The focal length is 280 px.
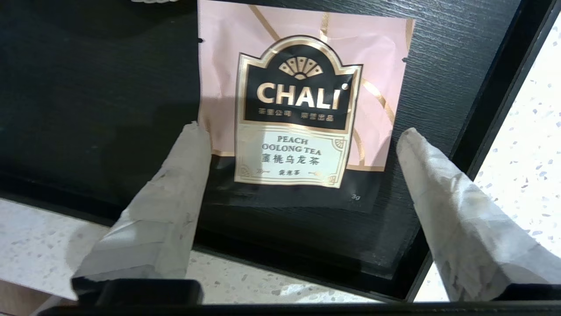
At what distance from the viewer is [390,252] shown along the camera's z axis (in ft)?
0.486

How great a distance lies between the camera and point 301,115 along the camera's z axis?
0.410 ft

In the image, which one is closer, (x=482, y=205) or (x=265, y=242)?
(x=482, y=205)

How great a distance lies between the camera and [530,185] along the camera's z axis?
0.141 metres

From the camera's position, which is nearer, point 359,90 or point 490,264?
point 490,264

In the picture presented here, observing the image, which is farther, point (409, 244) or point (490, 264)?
point (409, 244)

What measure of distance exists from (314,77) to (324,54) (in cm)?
1.0

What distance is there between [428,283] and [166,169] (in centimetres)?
15.3

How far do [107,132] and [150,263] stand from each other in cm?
9.8

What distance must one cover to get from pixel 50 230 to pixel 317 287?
158mm

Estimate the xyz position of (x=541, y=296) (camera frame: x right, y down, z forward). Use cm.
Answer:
(5.6, 3.0, 6.0)

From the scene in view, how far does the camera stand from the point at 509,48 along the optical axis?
4.61 inches

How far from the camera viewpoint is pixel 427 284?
15.9 cm

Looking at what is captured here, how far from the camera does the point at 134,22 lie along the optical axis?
0.403ft

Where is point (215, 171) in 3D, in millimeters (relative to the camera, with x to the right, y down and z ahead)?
(-32, 6, 136)

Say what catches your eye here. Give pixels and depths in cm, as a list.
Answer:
- black kettle tray (87,110): 13.5 cm
- pink tea sachet (303,110): 12.4 cm

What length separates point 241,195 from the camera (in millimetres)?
140

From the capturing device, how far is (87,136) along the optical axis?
13.9 cm
